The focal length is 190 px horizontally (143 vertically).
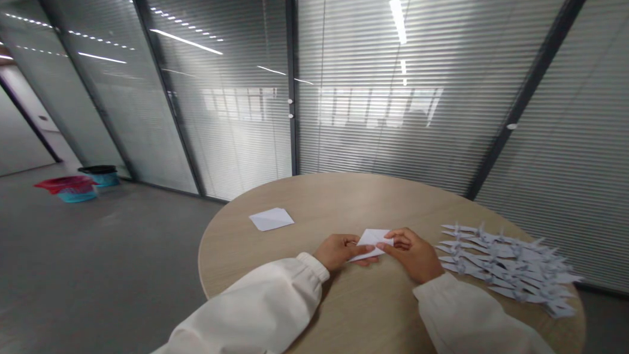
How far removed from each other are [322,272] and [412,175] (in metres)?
1.061

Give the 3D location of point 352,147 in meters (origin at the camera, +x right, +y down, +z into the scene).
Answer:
(0.241, -0.246, 1.201)

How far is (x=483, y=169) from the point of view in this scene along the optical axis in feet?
3.125

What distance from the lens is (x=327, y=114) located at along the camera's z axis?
25.642ft

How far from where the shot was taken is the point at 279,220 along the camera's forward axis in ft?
1.694

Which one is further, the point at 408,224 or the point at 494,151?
the point at 494,151

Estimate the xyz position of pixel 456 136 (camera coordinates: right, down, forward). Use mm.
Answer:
(774, -295, 996)

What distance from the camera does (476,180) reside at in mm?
998

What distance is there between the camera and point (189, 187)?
234.6 centimetres

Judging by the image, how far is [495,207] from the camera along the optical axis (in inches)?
38.36

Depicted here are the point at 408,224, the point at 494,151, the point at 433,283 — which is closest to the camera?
the point at 433,283

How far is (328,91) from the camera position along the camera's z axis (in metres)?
7.204

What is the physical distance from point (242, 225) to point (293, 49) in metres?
1.189

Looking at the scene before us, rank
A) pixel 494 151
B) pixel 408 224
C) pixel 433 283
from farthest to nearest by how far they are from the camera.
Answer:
pixel 494 151 > pixel 408 224 > pixel 433 283

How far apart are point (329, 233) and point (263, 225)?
16.8 centimetres

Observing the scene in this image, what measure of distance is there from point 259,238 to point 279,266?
0.175 m

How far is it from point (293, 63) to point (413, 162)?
3.300ft

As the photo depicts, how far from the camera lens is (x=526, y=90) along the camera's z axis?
74.1 centimetres

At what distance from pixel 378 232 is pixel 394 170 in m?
0.931

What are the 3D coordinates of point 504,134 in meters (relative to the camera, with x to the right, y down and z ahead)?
(0.897, -0.265, 0.845)

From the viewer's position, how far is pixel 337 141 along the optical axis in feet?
4.024

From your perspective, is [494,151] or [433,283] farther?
[494,151]
